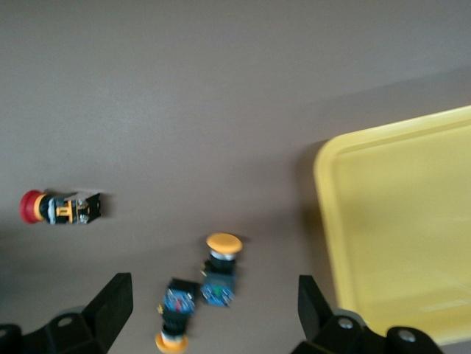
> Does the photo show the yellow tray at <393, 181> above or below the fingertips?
above
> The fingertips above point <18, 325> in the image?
yep
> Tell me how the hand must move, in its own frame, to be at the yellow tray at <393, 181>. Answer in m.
0.195 m to the right / 0.037 m up / 0.170 m forward
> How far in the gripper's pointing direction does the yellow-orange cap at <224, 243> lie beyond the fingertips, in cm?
~15.6 cm
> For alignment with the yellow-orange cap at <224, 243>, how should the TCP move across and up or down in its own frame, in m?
0.002 m to the left / 0.033 m down
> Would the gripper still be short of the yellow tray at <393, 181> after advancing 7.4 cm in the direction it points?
yep
